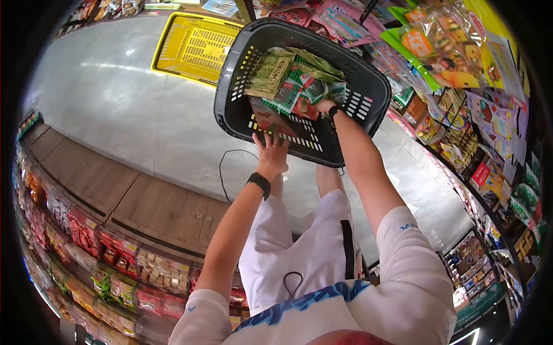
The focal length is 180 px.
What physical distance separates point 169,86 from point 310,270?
109.4 centimetres

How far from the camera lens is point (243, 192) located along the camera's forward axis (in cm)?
39.1

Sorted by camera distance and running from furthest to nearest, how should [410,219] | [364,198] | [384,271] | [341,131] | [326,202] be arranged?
1. [326,202]
2. [341,131]
3. [364,198]
4. [410,219]
5. [384,271]

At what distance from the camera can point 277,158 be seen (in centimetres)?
46.1

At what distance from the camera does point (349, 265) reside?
1.495 ft

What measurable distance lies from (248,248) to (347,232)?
0.30 meters

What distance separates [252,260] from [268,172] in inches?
9.85

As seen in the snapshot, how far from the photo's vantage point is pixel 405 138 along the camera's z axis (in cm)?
107.4

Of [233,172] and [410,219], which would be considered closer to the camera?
[410,219]

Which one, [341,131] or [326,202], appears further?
[326,202]

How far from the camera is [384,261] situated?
8.29 inches

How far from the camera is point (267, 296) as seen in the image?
409mm

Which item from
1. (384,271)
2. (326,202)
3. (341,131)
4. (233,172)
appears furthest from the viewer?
(233,172)

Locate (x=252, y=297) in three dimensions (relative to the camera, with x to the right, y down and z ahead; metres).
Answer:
(-0.087, 0.330, 0.415)

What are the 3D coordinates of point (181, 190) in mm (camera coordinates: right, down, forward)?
(-741, 71, 1135)

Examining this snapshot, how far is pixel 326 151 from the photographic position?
0.65m

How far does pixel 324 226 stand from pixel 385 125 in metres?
0.93

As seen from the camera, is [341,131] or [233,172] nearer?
[341,131]

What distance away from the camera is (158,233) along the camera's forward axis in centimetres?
79.7

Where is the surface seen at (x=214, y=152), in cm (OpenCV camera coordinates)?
(-41.6, -17.0, 99.7)

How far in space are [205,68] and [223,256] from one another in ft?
2.76

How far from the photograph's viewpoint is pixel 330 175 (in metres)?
0.72

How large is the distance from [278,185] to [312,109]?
0.40 metres
